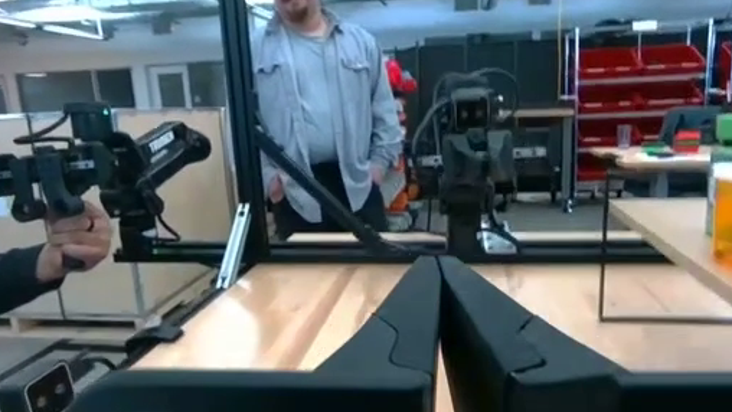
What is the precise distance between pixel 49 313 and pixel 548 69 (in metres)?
3.877

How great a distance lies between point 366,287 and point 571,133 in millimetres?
3589

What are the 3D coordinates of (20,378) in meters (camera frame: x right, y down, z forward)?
(-0.294, 0.147, 0.414)

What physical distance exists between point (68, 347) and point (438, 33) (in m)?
3.883

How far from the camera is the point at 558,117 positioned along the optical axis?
12.258 ft

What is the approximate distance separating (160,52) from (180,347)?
4.621 metres

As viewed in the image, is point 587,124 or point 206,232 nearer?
point 206,232

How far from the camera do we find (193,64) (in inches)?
177.16

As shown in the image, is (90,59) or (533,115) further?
(90,59)

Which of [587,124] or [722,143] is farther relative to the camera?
[587,124]

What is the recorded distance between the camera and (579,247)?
2.447 feet

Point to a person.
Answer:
[311, 91]

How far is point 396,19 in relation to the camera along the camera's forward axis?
4.573 meters

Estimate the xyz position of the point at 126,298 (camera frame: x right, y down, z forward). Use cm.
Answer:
(-119.1, 46.1, 238.1)

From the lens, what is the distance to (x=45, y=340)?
7.954 ft

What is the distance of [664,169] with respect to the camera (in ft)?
7.153

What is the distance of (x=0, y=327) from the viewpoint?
2.605 m

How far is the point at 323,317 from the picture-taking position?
60.2 centimetres
